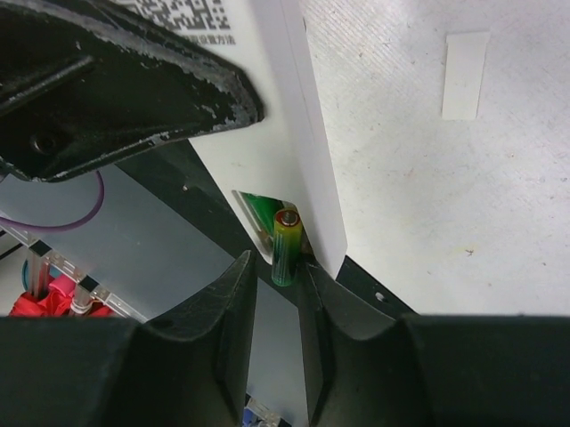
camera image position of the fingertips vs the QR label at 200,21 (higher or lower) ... lower
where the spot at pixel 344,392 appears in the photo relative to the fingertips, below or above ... below
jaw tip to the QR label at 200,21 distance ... 4.0 in
